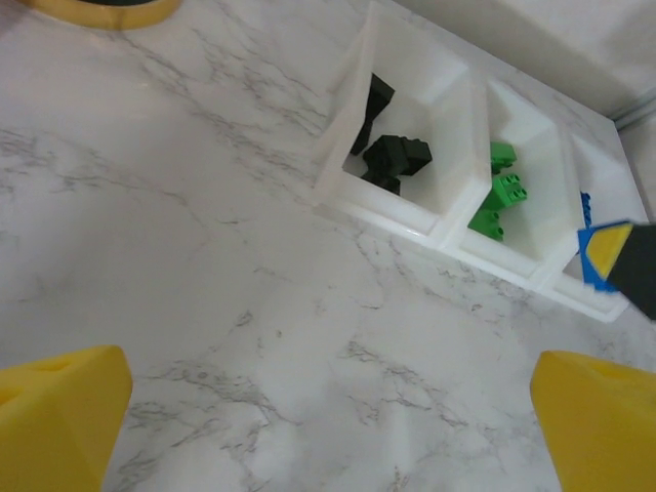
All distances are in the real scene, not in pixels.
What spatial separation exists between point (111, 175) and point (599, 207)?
569mm

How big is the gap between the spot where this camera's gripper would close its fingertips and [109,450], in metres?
0.052

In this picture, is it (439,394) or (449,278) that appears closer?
(439,394)

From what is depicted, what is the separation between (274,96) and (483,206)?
24.0 centimetres

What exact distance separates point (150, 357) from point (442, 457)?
226mm

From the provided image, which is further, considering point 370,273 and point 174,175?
point 370,273

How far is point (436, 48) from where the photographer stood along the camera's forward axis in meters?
0.367

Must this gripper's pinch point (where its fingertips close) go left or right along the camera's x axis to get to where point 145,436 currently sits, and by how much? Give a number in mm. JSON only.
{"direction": "left", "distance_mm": 102}

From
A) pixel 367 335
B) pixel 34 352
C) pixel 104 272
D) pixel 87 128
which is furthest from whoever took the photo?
pixel 367 335

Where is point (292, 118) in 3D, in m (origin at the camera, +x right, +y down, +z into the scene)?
(-0.030, -0.112, 0.357)

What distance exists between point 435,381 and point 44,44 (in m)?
0.382

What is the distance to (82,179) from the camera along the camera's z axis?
0.835ft

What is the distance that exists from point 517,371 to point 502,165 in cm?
21.7

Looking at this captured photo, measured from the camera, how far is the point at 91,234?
0.806 ft

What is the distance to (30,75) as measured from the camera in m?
0.263

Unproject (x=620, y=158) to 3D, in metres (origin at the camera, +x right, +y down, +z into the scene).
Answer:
(0.499, -0.146, 0.674)

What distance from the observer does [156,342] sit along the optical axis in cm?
24.1

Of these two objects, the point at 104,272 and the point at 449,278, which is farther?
the point at 449,278

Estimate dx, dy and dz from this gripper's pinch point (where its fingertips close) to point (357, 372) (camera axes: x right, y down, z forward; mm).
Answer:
(22, 65, 201)

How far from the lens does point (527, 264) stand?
0.369m

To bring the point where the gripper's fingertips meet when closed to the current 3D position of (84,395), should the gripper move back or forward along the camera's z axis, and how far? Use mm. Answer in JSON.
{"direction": "back", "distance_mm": 18}

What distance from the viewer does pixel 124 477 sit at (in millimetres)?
211

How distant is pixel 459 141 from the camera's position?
35.0 cm

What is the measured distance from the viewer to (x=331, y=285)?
31.4 cm

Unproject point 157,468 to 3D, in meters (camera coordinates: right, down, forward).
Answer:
(-0.093, 0.124, 0.219)

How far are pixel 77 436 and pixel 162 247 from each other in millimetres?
201

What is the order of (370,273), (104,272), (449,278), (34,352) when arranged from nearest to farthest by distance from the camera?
(34,352) → (104,272) → (370,273) → (449,278)
